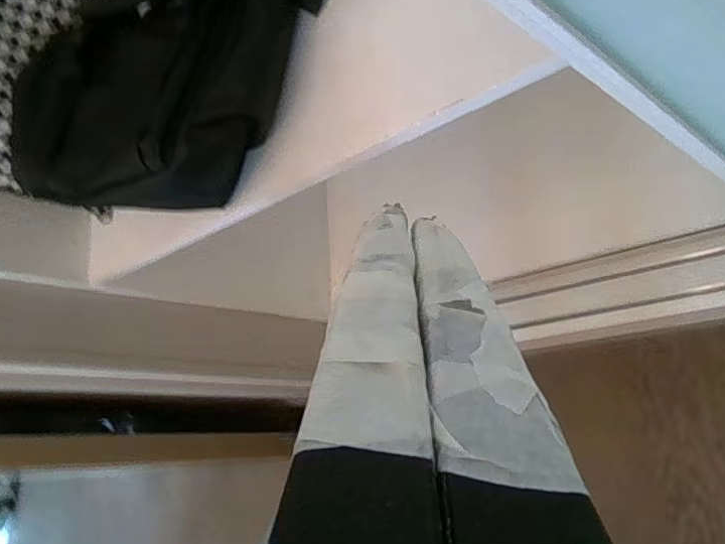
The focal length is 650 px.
how about the surface at (114,181), is it farther than 0.4 m from the camera
A. No B. Yes
B.
What's the distance from my viewpoint to the surface at (285,359)?
A. 0.632 m B. 1.115 m C. 0.358 m D. 0.202 m
B.
What is the distance between the camera and the surface at (246,154)?
A. 0.243 m B. 0.923 m C. 0.592 m D. 0.379 m
C.
Is the distance from the camera to the surface at (664,111) smaller than the distance from the camera to the surface at (49,214)?
A. No B. Yes
B.
